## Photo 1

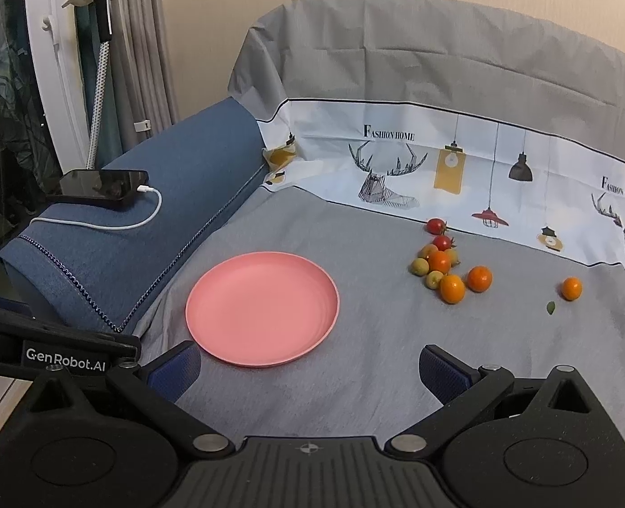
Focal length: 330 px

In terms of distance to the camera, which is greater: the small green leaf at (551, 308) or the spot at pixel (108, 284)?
The small green leaf at (551, 308) is farther.
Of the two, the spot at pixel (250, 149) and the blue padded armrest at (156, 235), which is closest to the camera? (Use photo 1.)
Going with the blue padded armrest at (156, 235).
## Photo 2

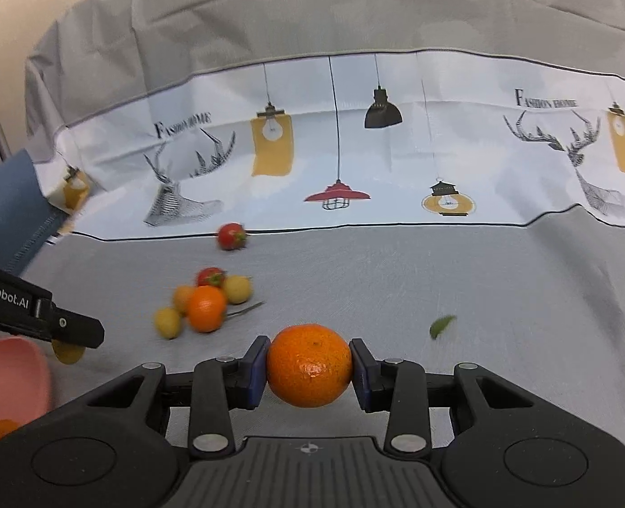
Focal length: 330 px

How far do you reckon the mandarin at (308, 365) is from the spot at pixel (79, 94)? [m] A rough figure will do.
approx 0.63 metres
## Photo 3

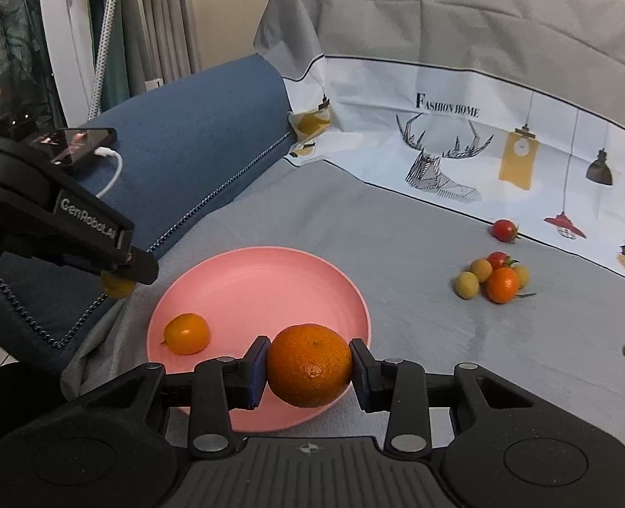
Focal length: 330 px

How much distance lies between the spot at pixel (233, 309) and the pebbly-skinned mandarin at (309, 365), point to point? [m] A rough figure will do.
About 0.22 metres, straight-line.
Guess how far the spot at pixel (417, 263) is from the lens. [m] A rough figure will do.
0.38 metres.
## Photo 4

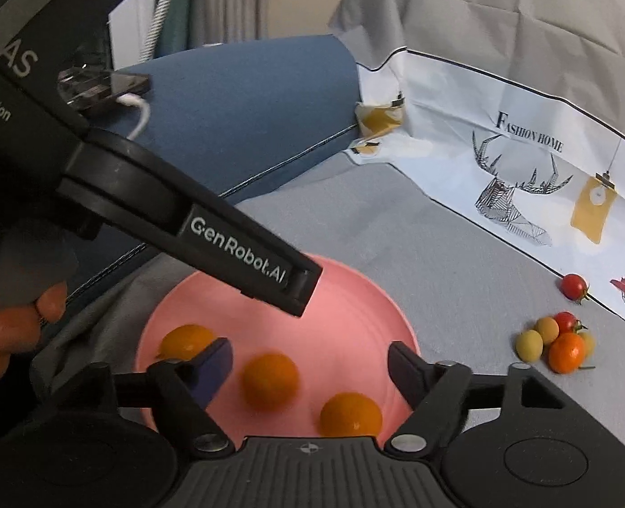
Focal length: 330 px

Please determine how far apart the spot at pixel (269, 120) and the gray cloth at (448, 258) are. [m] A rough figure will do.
That's roughly 0.25 metres.
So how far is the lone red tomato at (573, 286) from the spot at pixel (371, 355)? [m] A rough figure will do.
They're about 0.26 metres apart.
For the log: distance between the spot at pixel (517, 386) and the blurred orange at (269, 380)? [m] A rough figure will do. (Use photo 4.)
About 0.17 metres apart.
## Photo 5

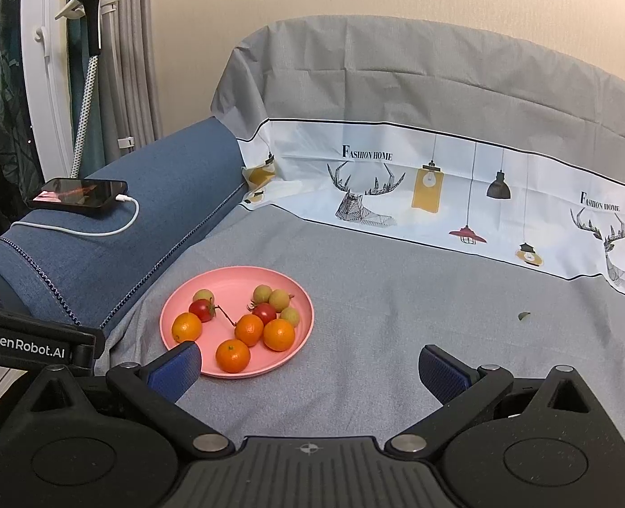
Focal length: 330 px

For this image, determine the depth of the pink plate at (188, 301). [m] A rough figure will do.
Around 0.45 metres.
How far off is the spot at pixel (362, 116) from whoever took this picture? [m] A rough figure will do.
About 0.71 metres from the camera.
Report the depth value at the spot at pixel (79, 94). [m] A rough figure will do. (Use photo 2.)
It's 0.45 metres away.
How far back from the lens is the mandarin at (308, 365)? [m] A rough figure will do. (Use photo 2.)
The camera is 0.12 metres from the mandarin at (308, 365).
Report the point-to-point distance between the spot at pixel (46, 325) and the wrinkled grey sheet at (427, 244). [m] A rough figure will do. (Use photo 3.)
Looks like 0.42 metres.
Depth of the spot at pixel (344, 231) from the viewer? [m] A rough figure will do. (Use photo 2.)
Somewhere near 0.36 metres.
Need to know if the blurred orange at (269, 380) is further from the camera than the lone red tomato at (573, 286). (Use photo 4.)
no
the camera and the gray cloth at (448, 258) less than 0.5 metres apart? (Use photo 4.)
yes
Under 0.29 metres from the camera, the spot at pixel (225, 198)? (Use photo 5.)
no
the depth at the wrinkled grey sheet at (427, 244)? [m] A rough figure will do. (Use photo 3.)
It's 0.40 metres away.
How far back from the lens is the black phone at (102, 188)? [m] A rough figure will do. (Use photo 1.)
Estimated at 0.38 metres.
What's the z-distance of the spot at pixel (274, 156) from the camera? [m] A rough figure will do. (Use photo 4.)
The depth is 0.38 metres.
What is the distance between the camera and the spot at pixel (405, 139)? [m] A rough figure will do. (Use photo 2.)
It's roughly 0.45 metres from the lens.
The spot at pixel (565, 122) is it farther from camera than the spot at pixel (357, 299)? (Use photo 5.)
yes
